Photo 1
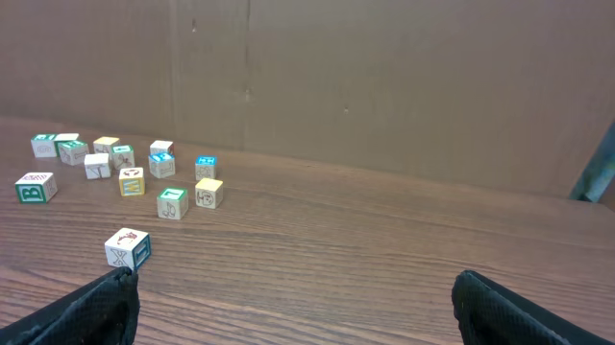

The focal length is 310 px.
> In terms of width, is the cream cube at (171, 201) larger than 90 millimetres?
no
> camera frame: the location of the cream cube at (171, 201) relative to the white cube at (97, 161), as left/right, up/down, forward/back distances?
142 millimetres to the right; 53 millimetres down; 67 millimetres back
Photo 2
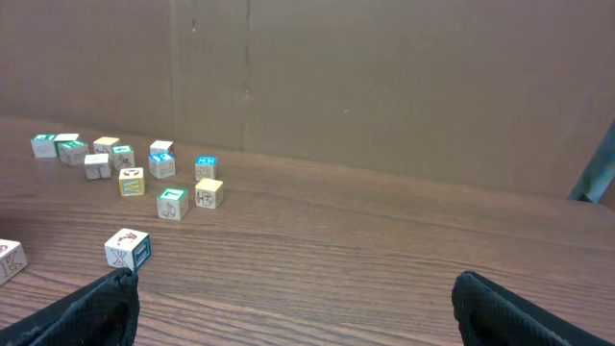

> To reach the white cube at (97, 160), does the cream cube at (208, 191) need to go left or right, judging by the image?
left
